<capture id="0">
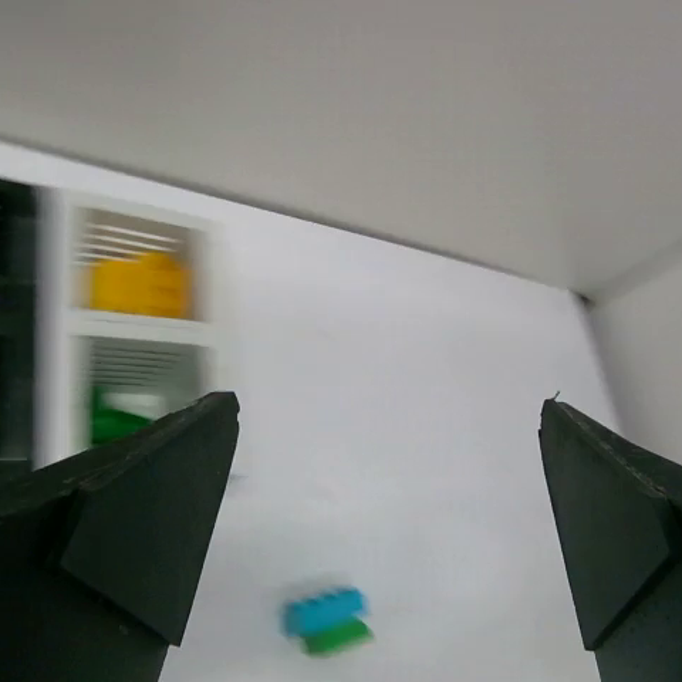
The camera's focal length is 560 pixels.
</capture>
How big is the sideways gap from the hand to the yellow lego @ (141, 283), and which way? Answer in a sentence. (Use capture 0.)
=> I need to move sideways to line up with the yellow lego @ (141, 283), and the move is 7.3 in left.
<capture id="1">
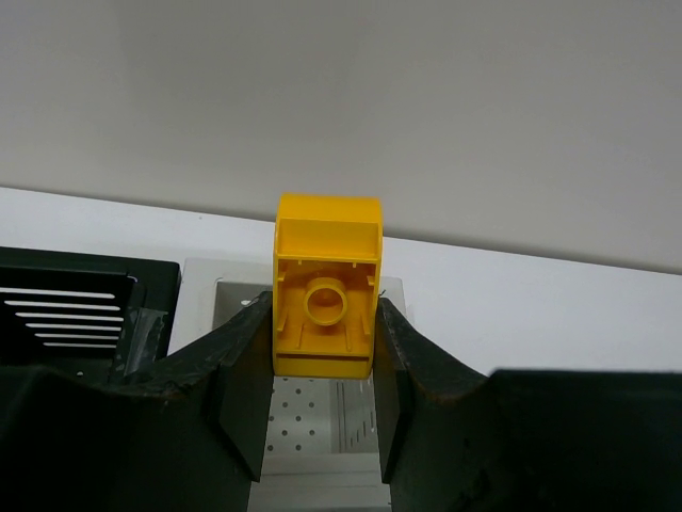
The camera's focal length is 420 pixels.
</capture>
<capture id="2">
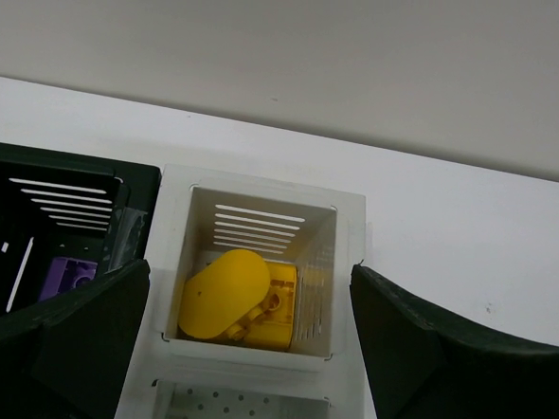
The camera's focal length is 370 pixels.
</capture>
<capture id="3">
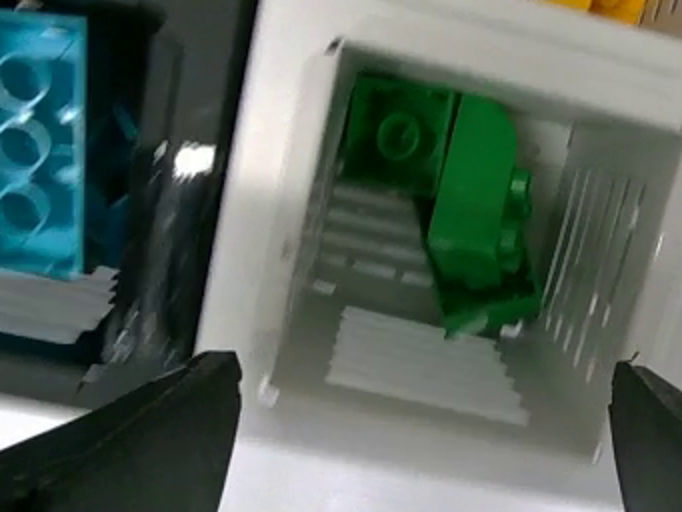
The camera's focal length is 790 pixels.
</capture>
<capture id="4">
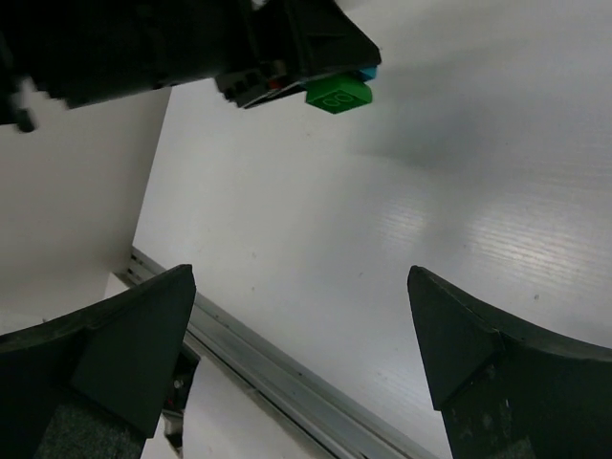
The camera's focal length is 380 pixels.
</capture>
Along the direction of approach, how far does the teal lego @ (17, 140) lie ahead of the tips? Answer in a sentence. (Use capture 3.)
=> Measured along the approach axis, the fingertips are short of the teal lego @ (17, 140) by 2.6 in.
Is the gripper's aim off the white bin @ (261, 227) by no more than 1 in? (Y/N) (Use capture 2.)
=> N.
